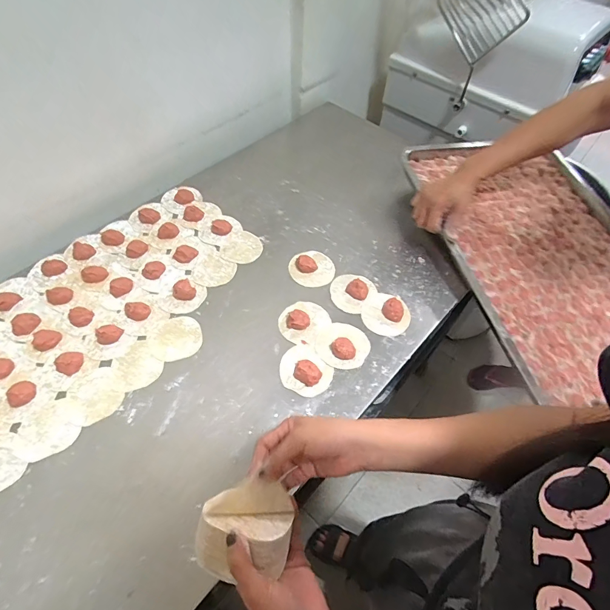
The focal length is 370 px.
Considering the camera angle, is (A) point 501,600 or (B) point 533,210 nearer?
(A) point 501,600

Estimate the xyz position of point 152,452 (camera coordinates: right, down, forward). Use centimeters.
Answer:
(-20.5, 19.8, 50.1)

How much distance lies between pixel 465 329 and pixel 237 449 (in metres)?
1.17

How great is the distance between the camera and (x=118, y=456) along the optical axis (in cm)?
49.4

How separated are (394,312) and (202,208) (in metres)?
0.44

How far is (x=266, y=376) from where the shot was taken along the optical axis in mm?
558

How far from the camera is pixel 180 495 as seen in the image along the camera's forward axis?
0.47m

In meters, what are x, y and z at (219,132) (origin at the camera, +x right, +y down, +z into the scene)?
(-0.204, -0.410, 0.884)

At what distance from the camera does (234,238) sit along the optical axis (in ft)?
2.33

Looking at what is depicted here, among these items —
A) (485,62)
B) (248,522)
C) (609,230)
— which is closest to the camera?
(248,522)

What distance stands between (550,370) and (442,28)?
2.769ft

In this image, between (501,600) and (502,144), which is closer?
(501,600)

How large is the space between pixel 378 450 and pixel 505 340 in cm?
31.4

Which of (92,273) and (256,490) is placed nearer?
(256,490)

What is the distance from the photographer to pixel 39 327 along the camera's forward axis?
59.0cm

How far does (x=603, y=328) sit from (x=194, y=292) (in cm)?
68.5

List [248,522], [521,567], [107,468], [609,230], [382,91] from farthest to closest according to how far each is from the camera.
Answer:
[382,91]
[609,230]
[107,468]
[248,522]
[521,567]

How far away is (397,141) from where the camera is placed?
91.4 cm

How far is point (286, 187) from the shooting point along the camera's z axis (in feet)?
2.65

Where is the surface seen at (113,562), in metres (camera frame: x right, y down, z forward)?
(-0.218, 0.294, 0.425)

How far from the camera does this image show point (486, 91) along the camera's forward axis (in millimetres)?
890

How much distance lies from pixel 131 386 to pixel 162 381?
43mm

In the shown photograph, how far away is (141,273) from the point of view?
2.161 feet
